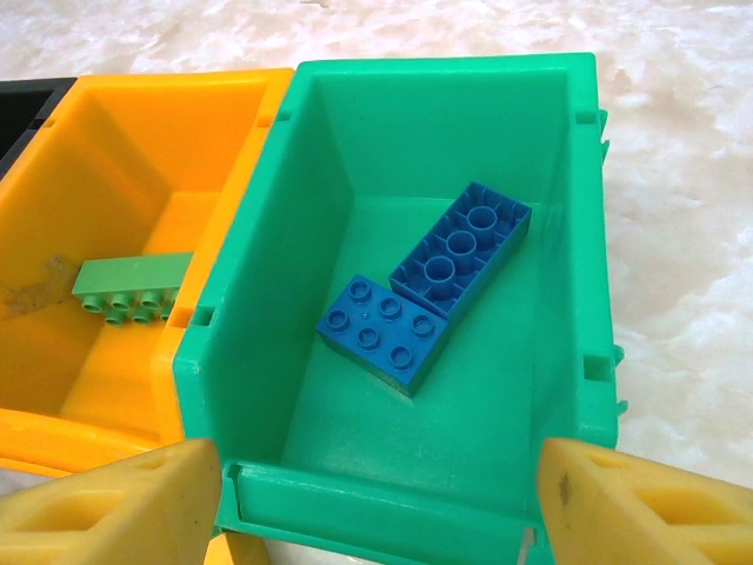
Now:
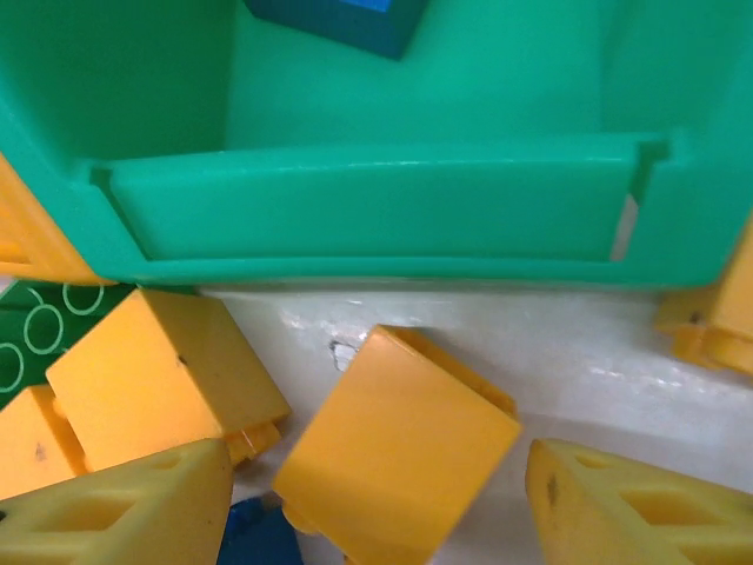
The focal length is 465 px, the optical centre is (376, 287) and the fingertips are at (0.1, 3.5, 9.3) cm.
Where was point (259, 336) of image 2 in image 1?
out of view
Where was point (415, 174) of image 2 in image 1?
[408, 512]
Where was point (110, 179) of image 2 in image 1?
[239, 471]
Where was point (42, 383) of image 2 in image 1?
out of view
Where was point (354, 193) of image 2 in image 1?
[375, 514]
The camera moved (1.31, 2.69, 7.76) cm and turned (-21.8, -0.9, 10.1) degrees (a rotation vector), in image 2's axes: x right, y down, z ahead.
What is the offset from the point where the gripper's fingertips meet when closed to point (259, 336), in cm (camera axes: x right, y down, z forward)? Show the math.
In image 1: out of view, so can't triangulate
Estimated depth: about 12.7 cm
Right of the camera = (x - centre x) * depth / focal length = (259 - 376) * 12.7 / 465 = -3.2 cm
Down from the camera = (y - centre y) * depth / focal length = (336 - 287) * 12.7 / 465 = 1.3 cm
From the fingertips = (right, down, depth) - fingertips = (-3.2, 1.3, 12.7) - (0.1, 3.5, 9.3) = (-3.3, -2.2, 3.4) cm
If I closed now, would that point be between the fingertips? no
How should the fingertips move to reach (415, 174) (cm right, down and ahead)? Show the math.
In image 1: (408, 512)
Lens distortion: small
Corrected for the turn = (408, 512) rotated by (21.8, 0.9, -10.1) degrees = (433, 312)
Disparity in y = 312 - 174 = 138 px
Pixels from centre = 312 - 287 = 25 px
Depth = (focal length * move down - pixels from centre * move ahead) / disparity = (465 * 2.69 - 25 * 7.76) / 138 = (1250.85 - 194) / 138 = 1056.85 / 138 = 7.7 cm
Right of the camera = (x - centre x) * depth / focal length = (415 - 376) * 7.7 / 465 = 0.6 cm
Down from the camera = (y - centre y) * depth / focal length = (174 - 287) * 7.7 / 465 = -1.9 cm
From the fingertips = (right, down, depth) - fingertips = (0.6, -1.9, 7.7) - (0.1, 3.5, 9.3) = (0.5, -5.4, -1.6) cm
If I closed now, would that point be between the fingertips? no
